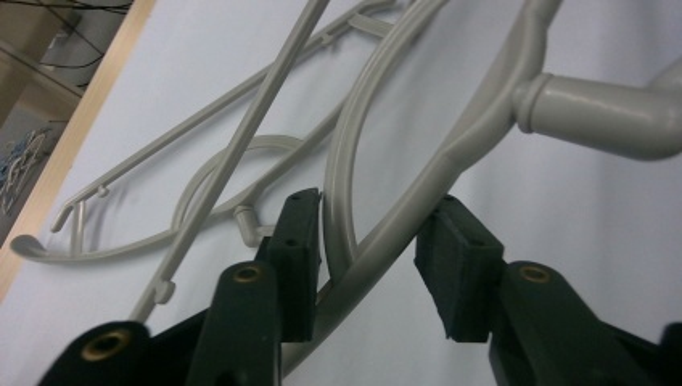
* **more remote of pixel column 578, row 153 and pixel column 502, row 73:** pixel column 578, row 153
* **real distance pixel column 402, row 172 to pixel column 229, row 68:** 19.8cm
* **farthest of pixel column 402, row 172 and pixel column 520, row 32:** pixel column 402, row 172
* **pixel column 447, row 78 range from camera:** 22.7cm
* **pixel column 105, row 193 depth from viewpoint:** 29.2cm
